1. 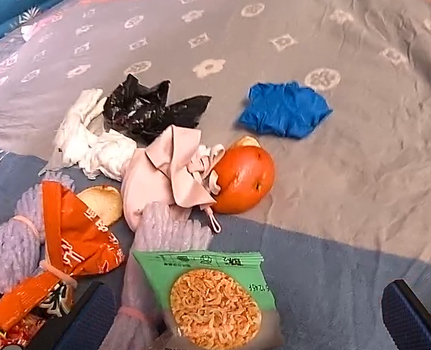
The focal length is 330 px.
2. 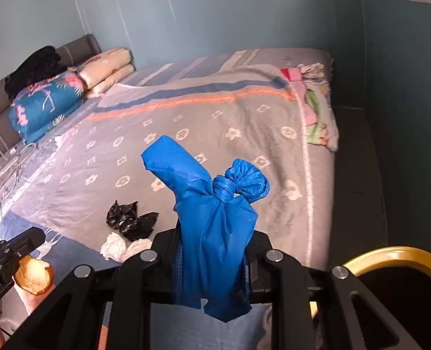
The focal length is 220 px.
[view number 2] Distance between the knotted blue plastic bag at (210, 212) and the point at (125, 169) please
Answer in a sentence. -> Between the knotted blue plastic bag at (210, 212) and the point at (125, 169), the distance is 59.1 centimeters.
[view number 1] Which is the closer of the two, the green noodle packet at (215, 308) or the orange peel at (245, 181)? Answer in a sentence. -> Checking the green noodle packet at (215, 308) against the orange peel at (245, 181), the one with less depth is the green noodle packet.
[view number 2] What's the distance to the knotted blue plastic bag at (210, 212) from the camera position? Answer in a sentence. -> In camera coordinates, the knotted blue plastic bag at (210, 212) has a depth of 9.7 centimeters.
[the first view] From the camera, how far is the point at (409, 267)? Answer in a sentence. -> Measured from the camera, the point at (409, 267) is 17.9 centimeters away.
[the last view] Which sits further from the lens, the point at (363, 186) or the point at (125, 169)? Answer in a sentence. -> Between the point at (125, 169) and the point at (363, 186), the more distant from the lens is the point at (363, 186).
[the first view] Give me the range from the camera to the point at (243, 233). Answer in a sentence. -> Looking through the camera, the point at (243, 233) is about 23.2 centimeters away.
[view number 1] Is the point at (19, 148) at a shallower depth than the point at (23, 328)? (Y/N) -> N
